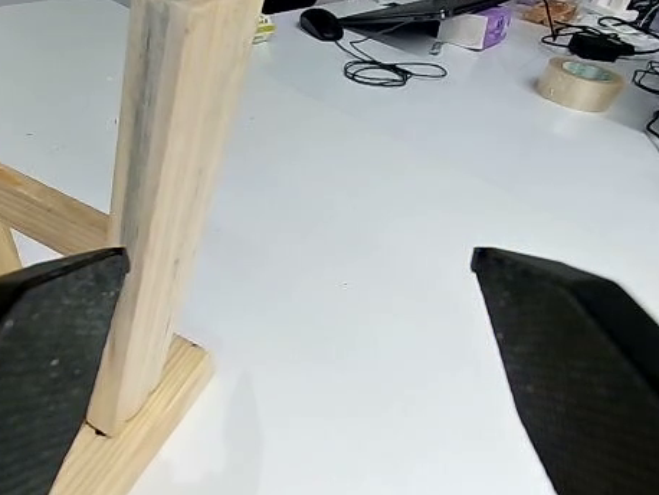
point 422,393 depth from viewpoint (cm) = 29.0
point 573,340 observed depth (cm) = 6.8
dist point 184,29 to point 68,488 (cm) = 21.2
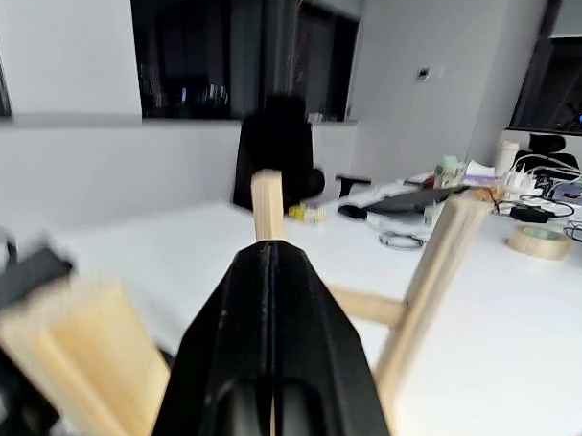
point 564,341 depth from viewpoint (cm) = 41.7
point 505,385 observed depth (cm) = 34.0
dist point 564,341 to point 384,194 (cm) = 76.2
